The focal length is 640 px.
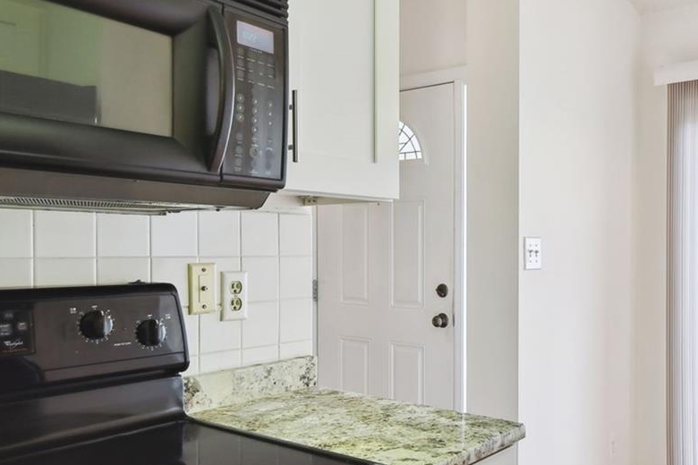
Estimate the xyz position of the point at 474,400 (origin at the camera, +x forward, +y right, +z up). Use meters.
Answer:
(2.37, 0.49, -0.64)

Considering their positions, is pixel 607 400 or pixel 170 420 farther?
pixel 607 400

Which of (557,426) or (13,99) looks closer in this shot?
(13,99)

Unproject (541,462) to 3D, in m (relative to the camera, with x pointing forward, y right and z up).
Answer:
(2.38, 0.76, -0.90)

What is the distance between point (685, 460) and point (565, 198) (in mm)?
1511

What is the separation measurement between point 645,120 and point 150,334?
2.85 metres

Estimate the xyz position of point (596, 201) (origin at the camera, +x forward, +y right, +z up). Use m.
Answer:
(2.84, 1.17, 0.14)

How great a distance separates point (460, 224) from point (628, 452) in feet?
5.06

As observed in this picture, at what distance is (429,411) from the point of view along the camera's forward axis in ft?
4.78

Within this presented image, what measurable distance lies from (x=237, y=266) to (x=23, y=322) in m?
0.47

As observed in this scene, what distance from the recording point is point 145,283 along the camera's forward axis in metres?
1.40

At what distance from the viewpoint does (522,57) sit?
2276mm

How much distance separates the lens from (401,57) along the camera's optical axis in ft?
10.6

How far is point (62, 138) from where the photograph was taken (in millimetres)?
964

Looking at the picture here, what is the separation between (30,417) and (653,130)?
307 centimetres

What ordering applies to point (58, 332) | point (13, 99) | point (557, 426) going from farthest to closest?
point (557, 426) → point (58, 332) → point (13, 99)

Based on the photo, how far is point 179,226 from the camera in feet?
4.79

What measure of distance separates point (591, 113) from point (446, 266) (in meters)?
0.98

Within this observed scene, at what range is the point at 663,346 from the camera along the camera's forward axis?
123 inches

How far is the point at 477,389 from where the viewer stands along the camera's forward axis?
2357 millimetres

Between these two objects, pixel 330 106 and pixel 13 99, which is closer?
pixel 13 99

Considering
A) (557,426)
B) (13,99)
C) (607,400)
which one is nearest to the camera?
(13,99)

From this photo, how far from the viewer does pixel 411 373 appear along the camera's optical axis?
3045mm
